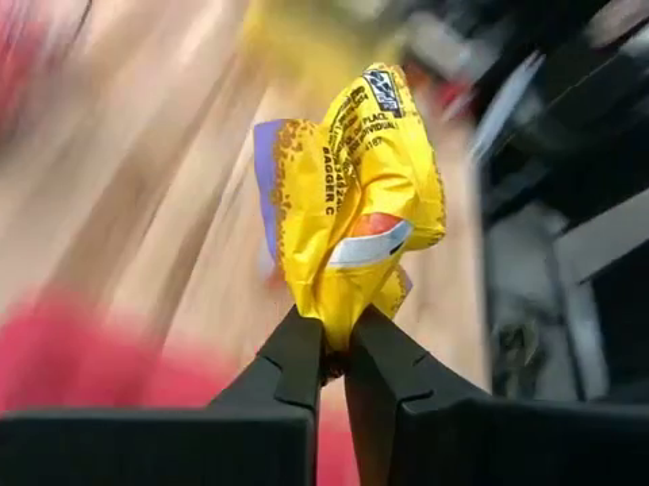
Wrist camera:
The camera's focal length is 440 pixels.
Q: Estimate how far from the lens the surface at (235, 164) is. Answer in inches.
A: The distance from the camera to the surface at (235, 164) is 16.6 in.
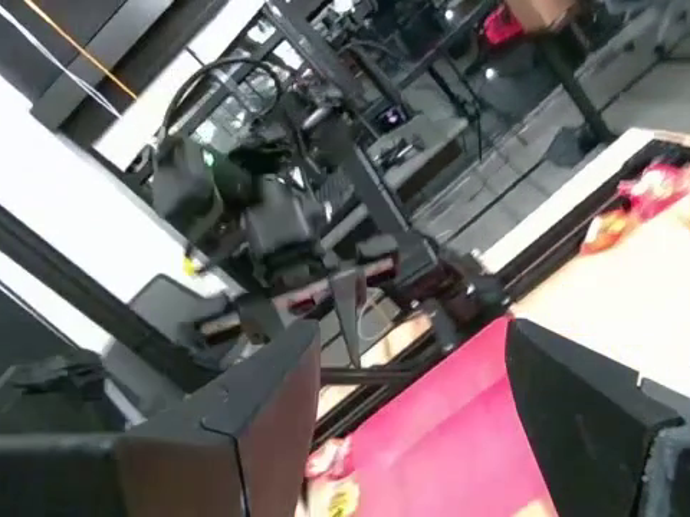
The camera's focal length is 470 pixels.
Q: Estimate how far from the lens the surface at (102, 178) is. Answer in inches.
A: The distance from the camera to the surface at (102, 178) is 134.3 in.
